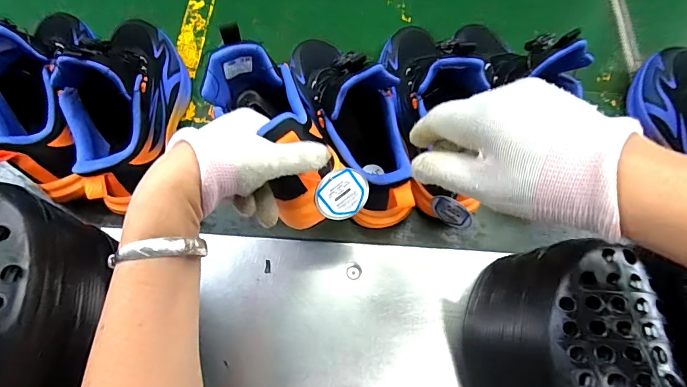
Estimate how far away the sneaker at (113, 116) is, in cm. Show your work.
Opposite edges: (124, 21), (123, 214)
Real span across the line of sight ≈ 21.9 cm
Apparent span = √((124 − 123)² + (214 − 21)²) = 193 px
Focal length ≈ 390 px
Depth = focal length × real span / apparent span = 390 × 21.9 / 193 = 44.3 cm
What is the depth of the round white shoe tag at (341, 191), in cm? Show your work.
Opposite edges: (315, 194), (369, 194)
Real span across the line of sight ≈ 4.8 cm
Apparent span = 369 − 315 = 54 px
Depth = focal length × real span / apparent span = 390 × 4.8 / 54 = 34.7 cm
